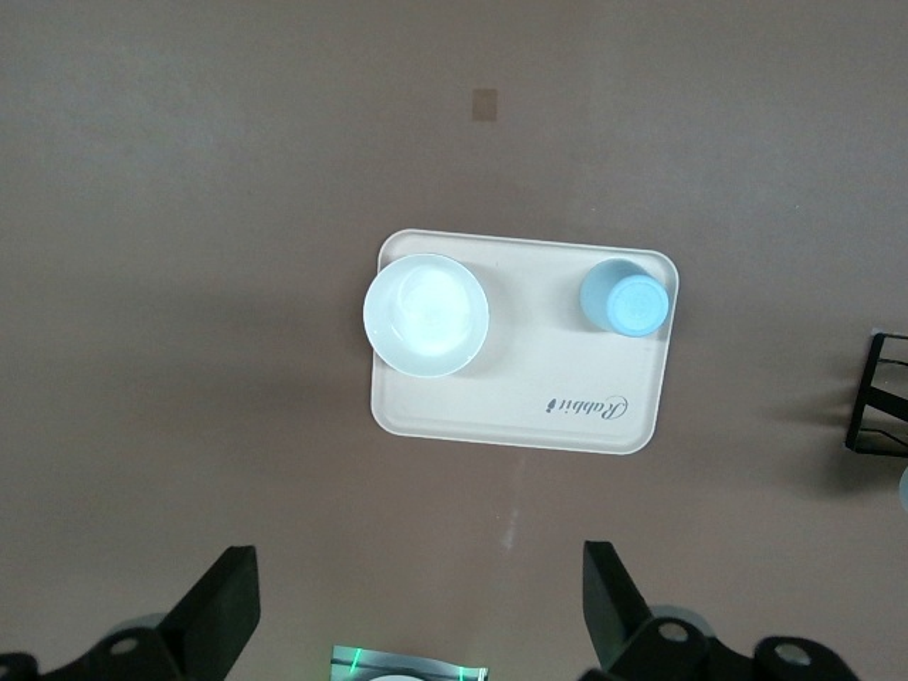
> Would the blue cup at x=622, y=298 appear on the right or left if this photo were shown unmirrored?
right
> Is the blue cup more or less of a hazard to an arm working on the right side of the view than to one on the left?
more
